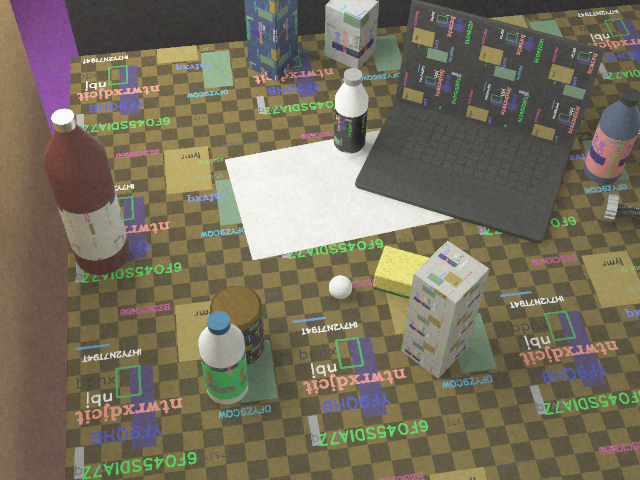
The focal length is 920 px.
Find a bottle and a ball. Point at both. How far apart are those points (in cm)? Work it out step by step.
Bottle: pixel (614, 139), depth ≈ 151.3 cm
Ball: pixel (340, 287), depth ≈ 142.1 cm
Difference across the image ≈ 51.1 cm
Depth difference = 151.3 − 142.1 = 9.2 cm
Total distance = √(difference across the image² + depth difference²) = √(51.1² + 9.2²) = 51.9 cm
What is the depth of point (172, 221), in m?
1.537
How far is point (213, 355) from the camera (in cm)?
123.3
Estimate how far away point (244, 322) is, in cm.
129.0
